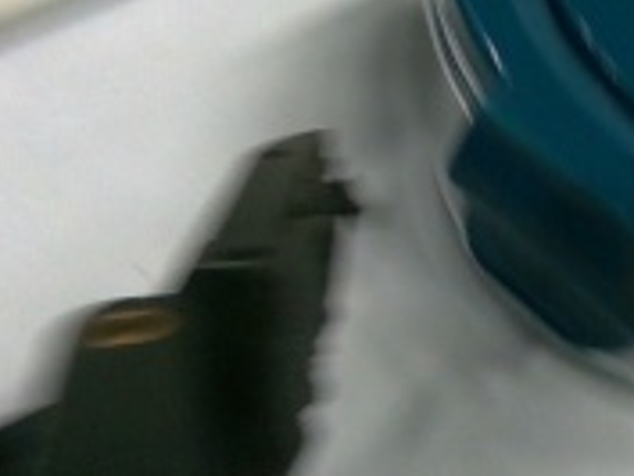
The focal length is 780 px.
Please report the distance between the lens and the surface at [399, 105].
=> I'd say 8.1 inches.
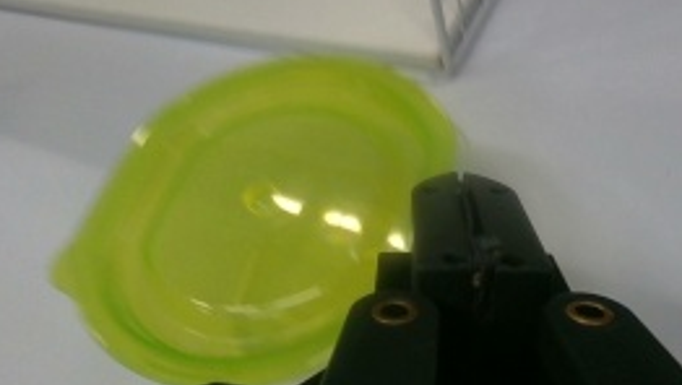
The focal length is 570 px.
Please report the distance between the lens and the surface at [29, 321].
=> I'd say 9.4 inches.
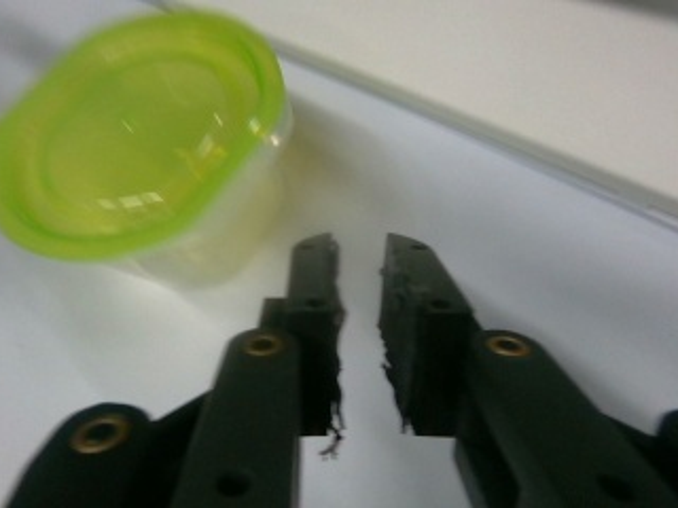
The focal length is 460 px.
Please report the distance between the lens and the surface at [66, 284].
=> I'd say 7.9 inches.
